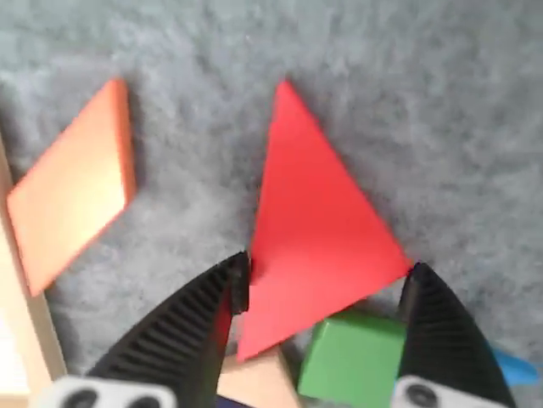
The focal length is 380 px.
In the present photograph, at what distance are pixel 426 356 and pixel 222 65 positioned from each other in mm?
88

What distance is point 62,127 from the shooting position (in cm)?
11.3

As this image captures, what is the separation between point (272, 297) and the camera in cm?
12.9

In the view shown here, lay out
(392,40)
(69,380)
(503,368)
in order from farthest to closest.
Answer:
(503,368) → (392,40) → (69,380)

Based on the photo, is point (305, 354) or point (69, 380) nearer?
point (69, 380)

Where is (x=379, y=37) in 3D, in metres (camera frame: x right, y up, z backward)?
(0.026, 0.043, -0.100)

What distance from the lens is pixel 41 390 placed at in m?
0.139

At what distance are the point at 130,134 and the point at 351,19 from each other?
0.069 metres

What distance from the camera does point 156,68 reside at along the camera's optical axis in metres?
0.105

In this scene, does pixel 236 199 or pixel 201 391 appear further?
pixel 236 199

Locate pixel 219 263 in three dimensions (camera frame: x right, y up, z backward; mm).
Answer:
(-19, -18, -119)

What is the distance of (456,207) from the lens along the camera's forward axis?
0.118m

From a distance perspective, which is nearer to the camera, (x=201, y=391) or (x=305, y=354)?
(x=201, y=391)

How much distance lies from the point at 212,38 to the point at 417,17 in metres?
0.053

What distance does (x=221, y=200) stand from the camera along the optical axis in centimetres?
12.0

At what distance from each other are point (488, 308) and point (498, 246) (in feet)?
0.079

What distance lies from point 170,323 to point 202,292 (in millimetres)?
13

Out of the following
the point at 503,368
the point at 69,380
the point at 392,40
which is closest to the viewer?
the point at 69,380

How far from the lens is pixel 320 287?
12.5cm

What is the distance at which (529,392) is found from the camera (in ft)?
0.471

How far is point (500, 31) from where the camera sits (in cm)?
9.8

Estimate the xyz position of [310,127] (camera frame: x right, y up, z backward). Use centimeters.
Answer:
(0.9, 2.1, -10.6)
